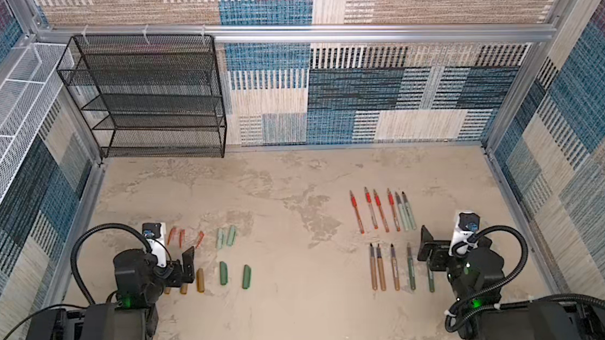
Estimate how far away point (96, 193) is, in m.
1.155
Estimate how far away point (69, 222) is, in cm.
111.6
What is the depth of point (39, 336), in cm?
48.0
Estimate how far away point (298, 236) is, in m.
1.031
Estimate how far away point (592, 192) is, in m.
0.867
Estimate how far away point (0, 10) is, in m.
0.858
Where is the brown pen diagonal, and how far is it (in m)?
(373, 257), 0.990 m
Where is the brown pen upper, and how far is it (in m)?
(395, 271), 0.961 m
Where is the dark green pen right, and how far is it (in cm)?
(410, 263), 97.6 cm
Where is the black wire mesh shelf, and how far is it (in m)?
(140, 95), 1.111 m
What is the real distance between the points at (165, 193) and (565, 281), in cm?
102.2
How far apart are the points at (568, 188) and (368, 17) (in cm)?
60.2
